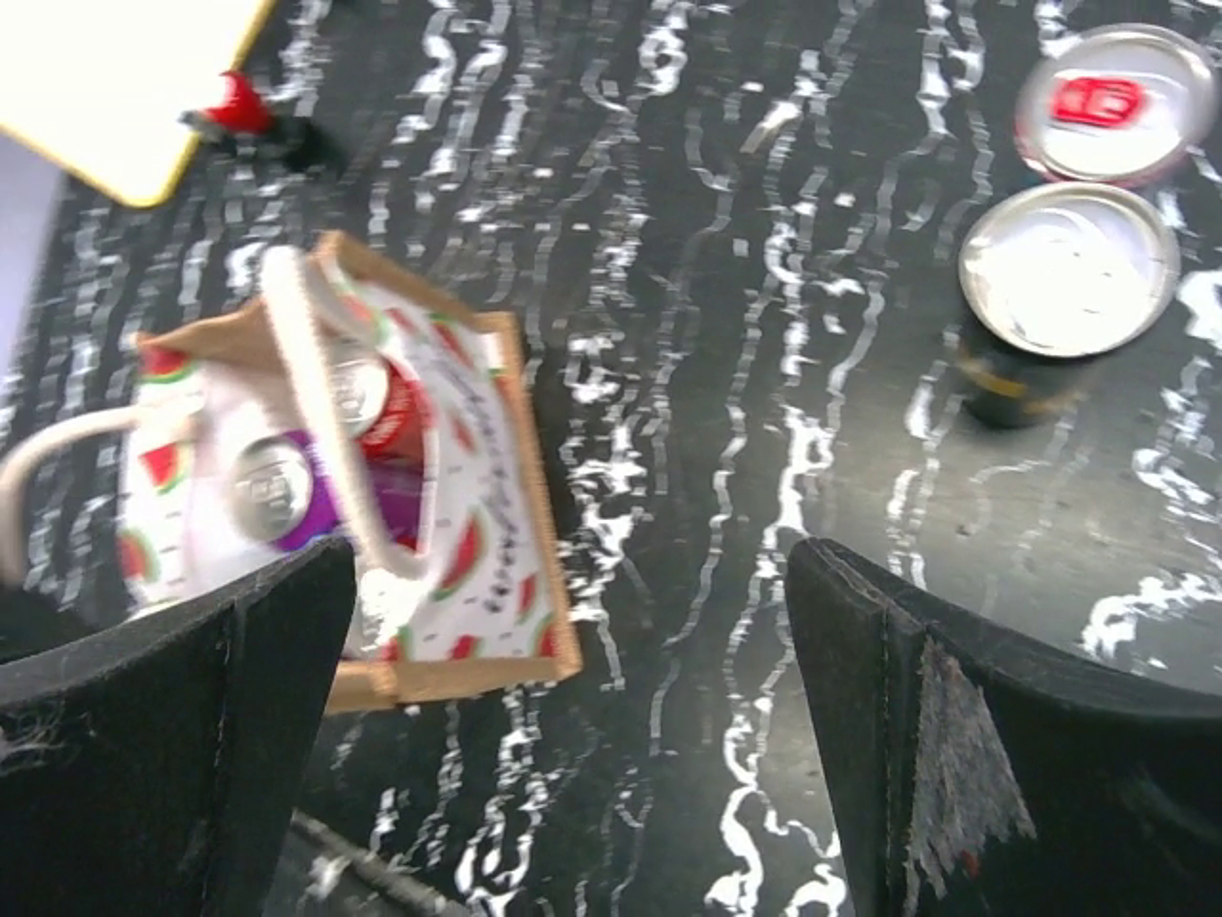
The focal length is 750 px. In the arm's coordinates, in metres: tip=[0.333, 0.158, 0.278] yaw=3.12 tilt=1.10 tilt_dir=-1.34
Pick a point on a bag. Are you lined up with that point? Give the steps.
Bag: at (440, 495)
Where the gripper would land, going straight down: (803, 574)
Offset right in the image ≈ -0.126 m
Offset up in the image ≈ 0.030 m
Image right, in the arm's axes = (cos(yaw), sin(yaw)) = (cos(3.12), sin(3.12)) = (-1.000, 0.022)
Image up, in the arm's axes = (-sin(yaw), cos(yaw)) = (-0.022, -1.000)
Move = offset right × image right + offset up × image up = -0.126 × (-1.000, 0.022) + 0.030 × (-0.022, -1.000) = (0.125, -0.033) m
Target = tip + move = (0.333, 0.158) + (0.125, -0.033) = (0.458, 0.125) m
Length of the move = √(0.125² + (-0.033)²) = 0.129 m
Lined up (within 0.02 m)? 0.129 ≥ 0.02, so no
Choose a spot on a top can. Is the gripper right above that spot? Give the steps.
Top can: at (1114, 113)
Where the gripper would land, going straight down: (803, 574)
Offset right in the image ≈ 0.127 m
Offset up in the image ≈ 0.140 m
Image right, in the arm's axes = (cos(yaw), sin(yaw)) = (cos(3.12), sin(3.12)) = (-1.000, 0.022)
Image up, in the arm's axes = (-sin(yaw), cos(yaw)) = (-0.022, -1.000)
Move = offset right × image right + offset up × image up = 0.127 × (-1.000, 0.022) + 0.140 × (-0.022, -1.000) = (-0.130, -0.137) m
Target = tip + move = (0.333, 0.158) + (-0.130, -0.137) = (0.203, 0.021) m
Length of the move = √((-0.130)² + (-0.137)²) = 0.189 m
Lined up (within 0.02 m)? 0.189 ≥ 0.02, so no
